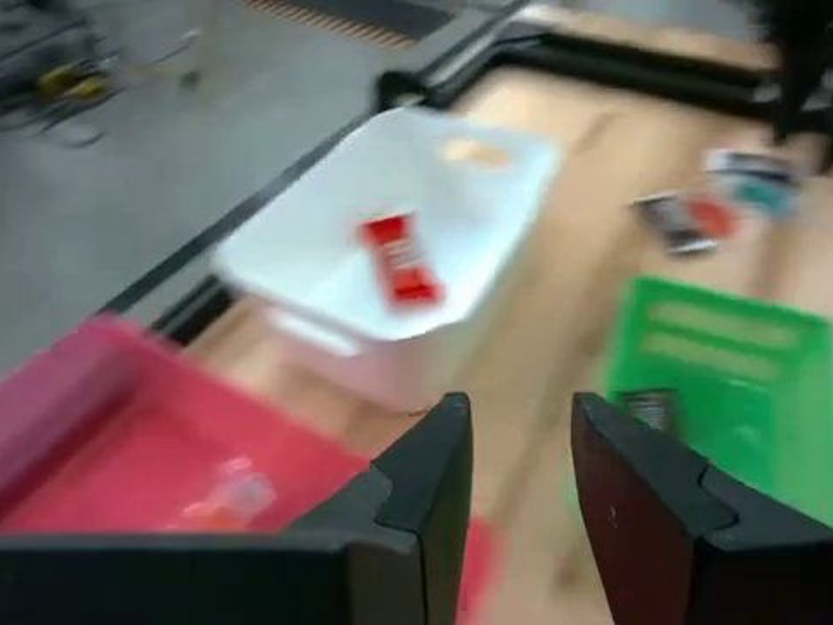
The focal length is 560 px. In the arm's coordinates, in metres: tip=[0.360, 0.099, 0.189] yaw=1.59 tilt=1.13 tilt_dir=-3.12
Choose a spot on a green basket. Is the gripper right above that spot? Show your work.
Green basket: at (741, 353)
Spot straight below the gripper: below the picture
Error right in the picture: about 0.147 m
Error up in the picture: about 0.155 m
Picture right, in the arm's axes = (cos(yaw), sin(yaw)) = (cos(1.59), sin(1.59)) = (-0.019, 1.000)
Picture up, in the arm's axes = (-sin(yaw), cos(yaw)) = (-1.000, -0.019)
Move = error right * picture right + error up * picture up = 0.147 * (-0.019, 1.000) + 0.155 * (-1.000, -0.019) = (-0.158, 0.144) m
New position = tip + move = (0.360, 0.099) + (-0.158, 0.144) = (0.202, 0.243) m
Distance to move = sqrt((-0.158)^2 + 0.144^2) = 0.214 m
Lined up (within 0.02 m)? 0.214 >= 0.02, so no
